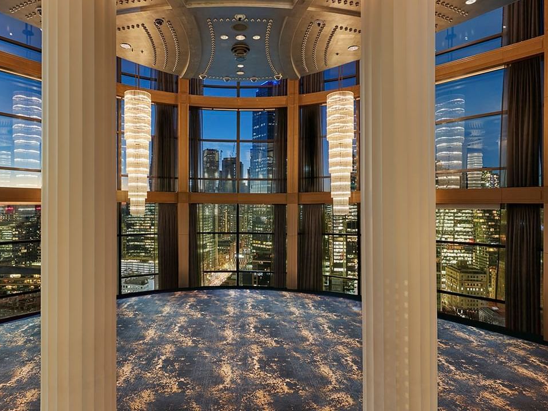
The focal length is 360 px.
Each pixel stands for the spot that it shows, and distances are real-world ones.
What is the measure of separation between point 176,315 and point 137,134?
13.0 feet

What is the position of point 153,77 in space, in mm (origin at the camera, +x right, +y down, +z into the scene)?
(-3417, -3556, 9687)

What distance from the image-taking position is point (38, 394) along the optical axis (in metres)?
4.36

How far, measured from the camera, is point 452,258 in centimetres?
873

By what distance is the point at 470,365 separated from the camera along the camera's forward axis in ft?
19.1

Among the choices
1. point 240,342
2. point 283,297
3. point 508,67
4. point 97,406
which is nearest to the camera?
point 97,406

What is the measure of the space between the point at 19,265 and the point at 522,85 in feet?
36.8

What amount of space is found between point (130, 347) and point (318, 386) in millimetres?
3138

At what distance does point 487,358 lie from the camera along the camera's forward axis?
6128 mm

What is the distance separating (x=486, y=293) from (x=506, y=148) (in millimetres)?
3025

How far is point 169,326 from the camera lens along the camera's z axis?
6986 mm

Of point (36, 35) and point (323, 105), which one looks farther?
point (323, 105)

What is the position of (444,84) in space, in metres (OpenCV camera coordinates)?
(3.89, -2.83, 8.83)

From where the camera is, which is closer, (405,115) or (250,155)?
(405,115)

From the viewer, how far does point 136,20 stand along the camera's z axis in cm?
279

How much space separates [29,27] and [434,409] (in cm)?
1010

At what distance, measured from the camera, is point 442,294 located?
862cm

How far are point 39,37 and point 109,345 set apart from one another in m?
10.3

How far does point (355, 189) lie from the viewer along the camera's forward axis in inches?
406

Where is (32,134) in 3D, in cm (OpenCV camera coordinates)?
(-558, -163, 768)

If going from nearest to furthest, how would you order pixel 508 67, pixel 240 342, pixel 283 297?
pixel 240 342 < pixel 508 67 < pixel 283 297

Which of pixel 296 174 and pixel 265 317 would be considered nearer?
pixel 265 317

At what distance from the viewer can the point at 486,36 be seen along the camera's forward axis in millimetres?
8320
